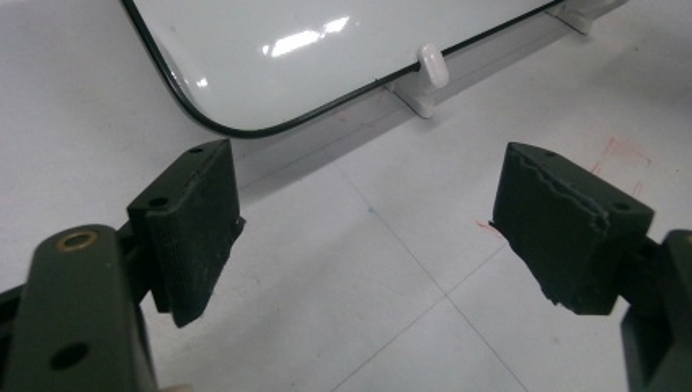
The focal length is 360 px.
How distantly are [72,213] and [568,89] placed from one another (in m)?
0.288

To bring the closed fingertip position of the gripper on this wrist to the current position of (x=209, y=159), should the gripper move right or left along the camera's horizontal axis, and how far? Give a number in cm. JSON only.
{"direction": "left", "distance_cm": 3.9}

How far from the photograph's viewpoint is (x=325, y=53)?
0.155 metres

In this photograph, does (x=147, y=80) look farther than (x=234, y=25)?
Yes

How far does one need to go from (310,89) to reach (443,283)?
10.1 cm

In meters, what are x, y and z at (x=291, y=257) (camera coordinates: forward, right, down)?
(0.151, -0.023, 0.026)

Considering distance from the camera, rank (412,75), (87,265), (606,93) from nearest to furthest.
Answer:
(87,265) < (412,75) < (606,93)

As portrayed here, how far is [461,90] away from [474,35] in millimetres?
34

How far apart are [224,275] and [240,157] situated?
0.060 metres

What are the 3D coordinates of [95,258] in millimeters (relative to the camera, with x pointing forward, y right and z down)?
(64, -46, 11)

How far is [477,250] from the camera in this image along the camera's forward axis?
0.536ft

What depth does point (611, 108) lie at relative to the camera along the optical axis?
228mm

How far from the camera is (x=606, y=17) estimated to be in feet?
0.944

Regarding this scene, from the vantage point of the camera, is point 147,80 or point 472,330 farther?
point 147,80

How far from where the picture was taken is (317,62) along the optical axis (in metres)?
0.154

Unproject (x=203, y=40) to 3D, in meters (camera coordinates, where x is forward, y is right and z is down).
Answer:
(0.132, -0.054, -0.059)

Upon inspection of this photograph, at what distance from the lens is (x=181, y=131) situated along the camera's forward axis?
17.8cm

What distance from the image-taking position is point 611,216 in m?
0.071

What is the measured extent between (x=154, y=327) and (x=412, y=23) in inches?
6.91

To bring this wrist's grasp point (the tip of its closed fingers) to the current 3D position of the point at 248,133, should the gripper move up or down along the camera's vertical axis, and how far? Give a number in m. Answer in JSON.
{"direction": "up", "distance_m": 0.021}

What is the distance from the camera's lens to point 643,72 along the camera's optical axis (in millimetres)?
254

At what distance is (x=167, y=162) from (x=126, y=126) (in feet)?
0.104

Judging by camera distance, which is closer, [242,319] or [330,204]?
[242,319]

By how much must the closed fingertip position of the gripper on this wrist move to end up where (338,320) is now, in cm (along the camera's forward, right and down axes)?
(3.2, -0.8, 5.4)

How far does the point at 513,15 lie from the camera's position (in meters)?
0.209

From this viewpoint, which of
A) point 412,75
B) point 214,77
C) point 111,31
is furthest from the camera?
point 111,31

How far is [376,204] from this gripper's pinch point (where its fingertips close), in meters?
0.063
